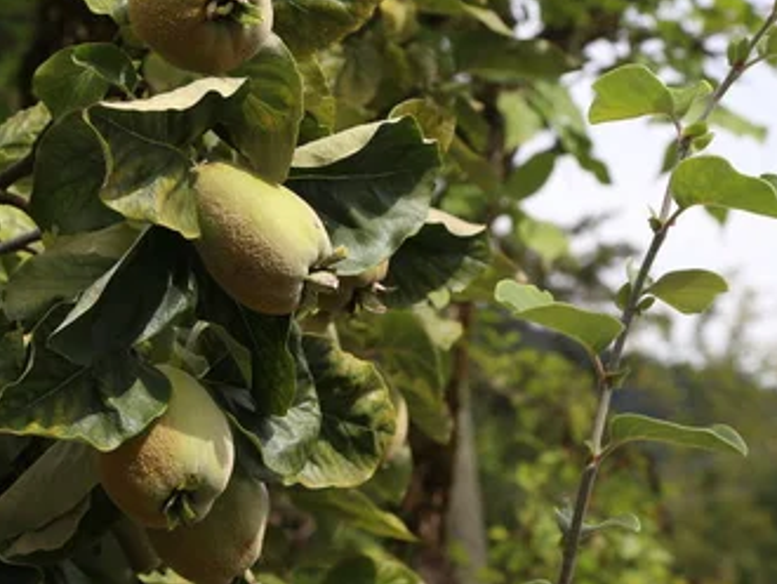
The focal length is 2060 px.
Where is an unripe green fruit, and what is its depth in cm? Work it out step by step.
Position in the image: (173, 460)
Edge pixels: (135, 521), (210, 396)
Size in the image = sqrt((210 - 135)^2 + (521 - 396)^2) = 146 px
Physical size: about 6.4 cm
Depth = focal length * physical size / size in the image = 2060 * 6.4 / 146 = 90.3 cm
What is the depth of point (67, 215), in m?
0.934
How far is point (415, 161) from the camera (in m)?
0.964
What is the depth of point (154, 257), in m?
0.916
